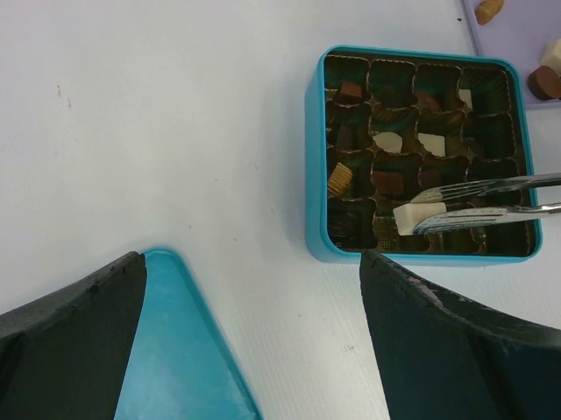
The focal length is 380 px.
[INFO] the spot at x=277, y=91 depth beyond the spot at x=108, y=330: 0.267 meters
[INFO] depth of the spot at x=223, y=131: 0.357 meters
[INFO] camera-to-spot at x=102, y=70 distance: 0.353 meters
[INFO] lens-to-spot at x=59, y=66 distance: 0.348 meters
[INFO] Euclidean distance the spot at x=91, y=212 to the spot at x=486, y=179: 0.349 meters
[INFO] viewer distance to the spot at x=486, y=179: 0.344 meters
